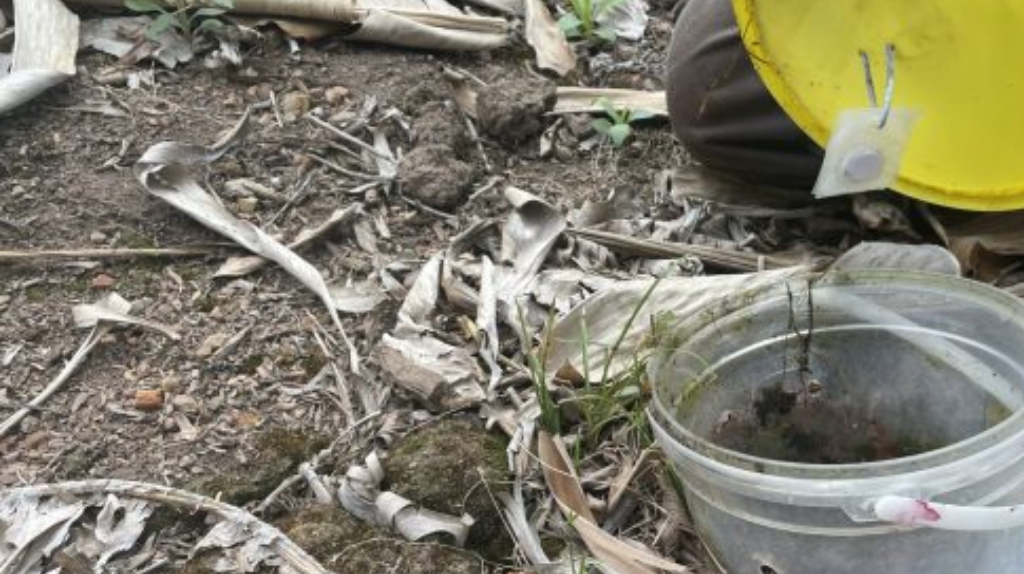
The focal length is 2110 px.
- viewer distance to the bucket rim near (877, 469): 91cm
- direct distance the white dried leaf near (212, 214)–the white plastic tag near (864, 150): 41cm
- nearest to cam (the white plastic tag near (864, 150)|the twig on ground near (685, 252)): The white plastic tag
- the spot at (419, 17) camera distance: 138cm
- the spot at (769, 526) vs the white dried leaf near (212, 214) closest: The spot at (769, 526)
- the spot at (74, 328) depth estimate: 112cm
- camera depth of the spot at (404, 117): 130cm
